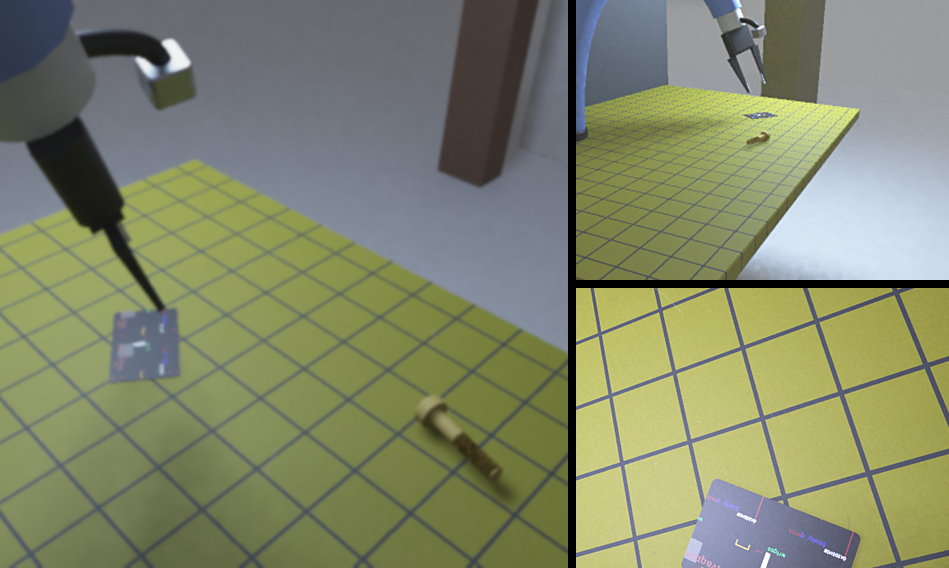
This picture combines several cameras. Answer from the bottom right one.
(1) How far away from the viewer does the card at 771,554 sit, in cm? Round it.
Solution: Depth: 21 cm.
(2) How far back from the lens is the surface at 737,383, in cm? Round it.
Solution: Maybe 24 cm.
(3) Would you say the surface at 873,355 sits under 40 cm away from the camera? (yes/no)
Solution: yes
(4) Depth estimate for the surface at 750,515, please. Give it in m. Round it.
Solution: Roughly 0.22 m from the viewpoint.
